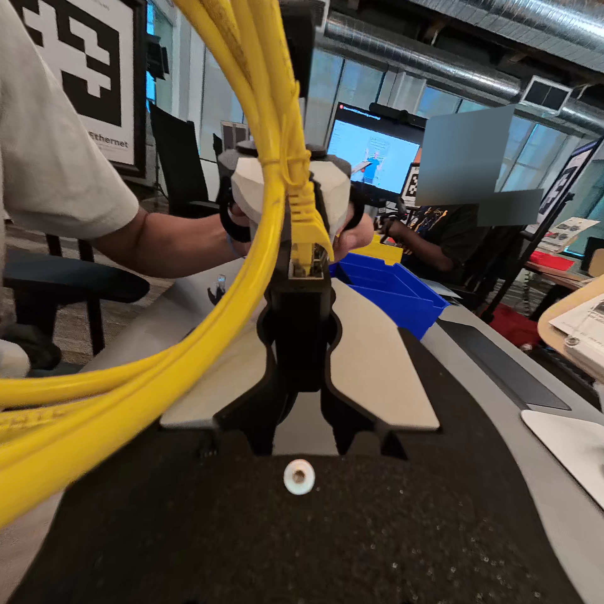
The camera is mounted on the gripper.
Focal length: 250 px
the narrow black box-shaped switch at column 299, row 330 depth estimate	0.097 meters
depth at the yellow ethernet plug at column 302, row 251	0.087 meters
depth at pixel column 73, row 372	0.349 meters
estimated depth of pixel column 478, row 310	1.921 meters
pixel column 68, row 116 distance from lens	0.266 meters
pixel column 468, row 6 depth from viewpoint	2.453 meters
